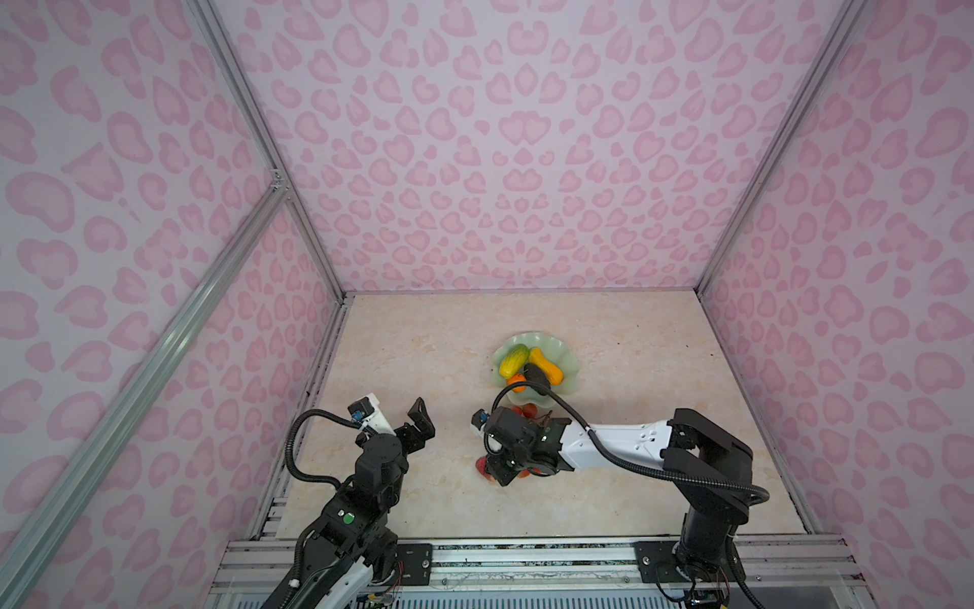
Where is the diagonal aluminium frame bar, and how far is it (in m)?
(224, 260), 0.747 m
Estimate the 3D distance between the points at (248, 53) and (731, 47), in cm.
97.7
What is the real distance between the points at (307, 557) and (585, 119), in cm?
98.3
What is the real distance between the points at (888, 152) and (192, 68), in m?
1.269
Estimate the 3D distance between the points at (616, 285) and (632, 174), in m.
0.389
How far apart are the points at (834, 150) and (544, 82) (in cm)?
61.5
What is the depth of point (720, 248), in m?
1.126
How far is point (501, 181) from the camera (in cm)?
99.1
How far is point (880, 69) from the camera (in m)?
0.686
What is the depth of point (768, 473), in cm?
87.0
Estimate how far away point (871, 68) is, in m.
0.703
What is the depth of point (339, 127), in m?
0.881
